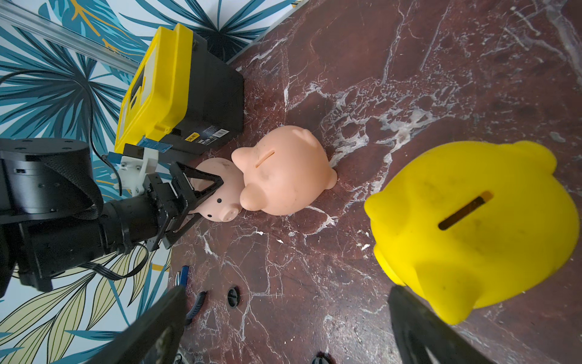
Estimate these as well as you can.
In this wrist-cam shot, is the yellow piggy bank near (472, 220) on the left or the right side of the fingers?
Confirmed: right.
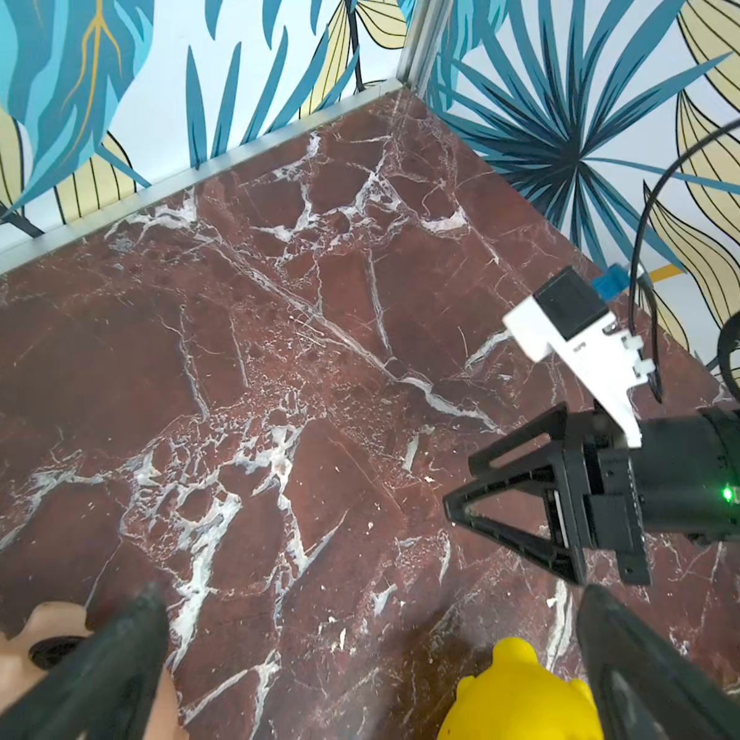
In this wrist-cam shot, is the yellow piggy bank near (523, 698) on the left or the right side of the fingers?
Confirmed: right.
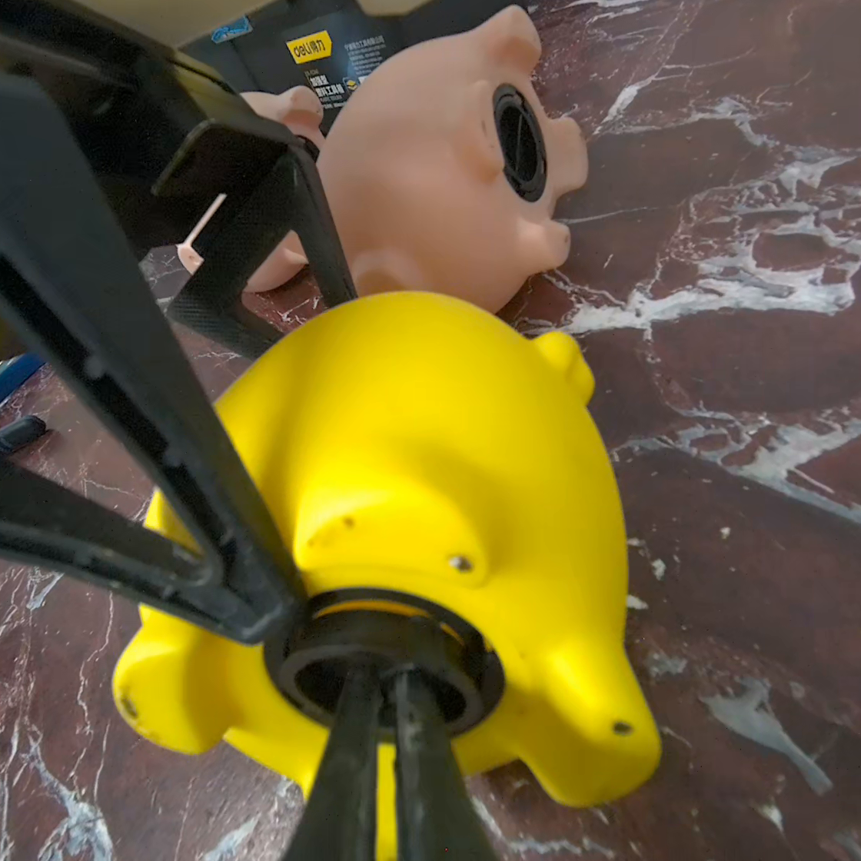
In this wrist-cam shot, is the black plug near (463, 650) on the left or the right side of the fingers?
Confirmed: right.
